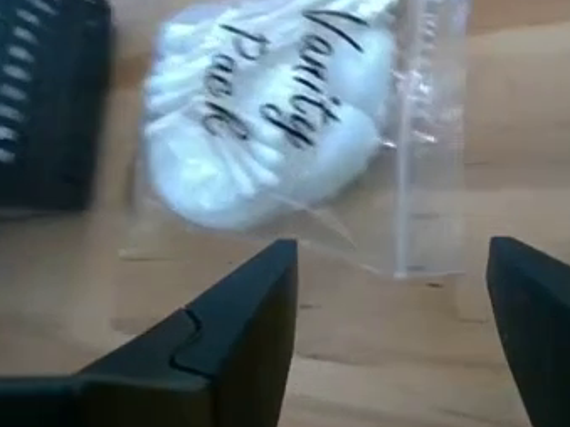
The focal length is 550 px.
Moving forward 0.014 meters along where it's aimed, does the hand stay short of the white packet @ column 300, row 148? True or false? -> True.
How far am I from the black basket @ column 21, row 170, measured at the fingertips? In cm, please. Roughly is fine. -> 13 centimeters.
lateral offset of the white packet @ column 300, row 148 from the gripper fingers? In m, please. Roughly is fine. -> Left by 0.02 meters.
